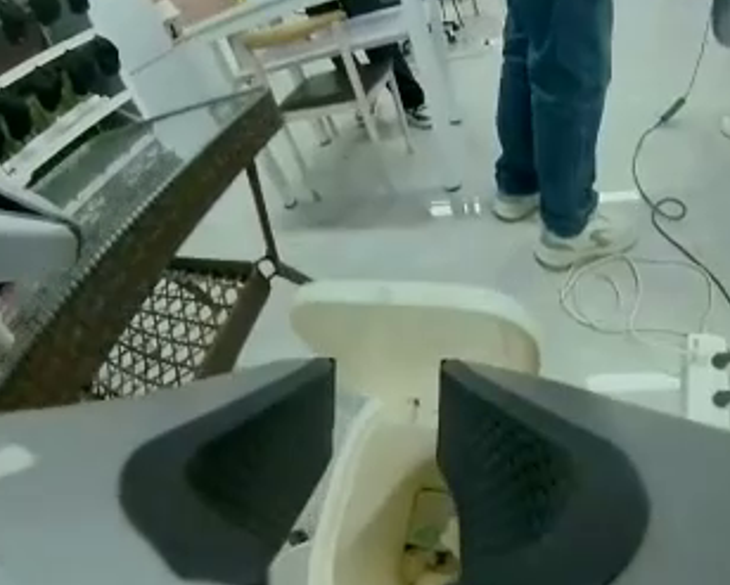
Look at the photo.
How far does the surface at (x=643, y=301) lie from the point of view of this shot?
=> The range from the camera to the surface at (x=643, y=301) is 0.76 m.
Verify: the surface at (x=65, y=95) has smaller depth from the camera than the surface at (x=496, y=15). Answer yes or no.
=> Yes.
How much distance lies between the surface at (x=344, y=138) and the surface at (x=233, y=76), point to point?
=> distance from the surface at (x=344, y=138) to the surface at (x=233, y=76) is roughly 0.77 m
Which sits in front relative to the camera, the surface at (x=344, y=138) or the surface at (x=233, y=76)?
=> Of the surface at (x=344, y=138) and the surface at (x=233, y=76), the camera is closer to the surface at (x=233, y=76).
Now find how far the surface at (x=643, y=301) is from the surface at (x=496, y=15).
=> Between the surface at (x=496, y=15) and the surface at (x=643, y=301), the distance is 3.16 m.
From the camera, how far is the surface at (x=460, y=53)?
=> The estimated depth of the surface at (x=460, y=53) from the camera is 2.11 m.
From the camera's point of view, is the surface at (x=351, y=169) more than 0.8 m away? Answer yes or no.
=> Yes.
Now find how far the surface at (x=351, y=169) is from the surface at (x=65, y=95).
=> The direct distance between the surface at (x=65, y=95) and the surface at (x=351, y=169) works out to 1.64 m.
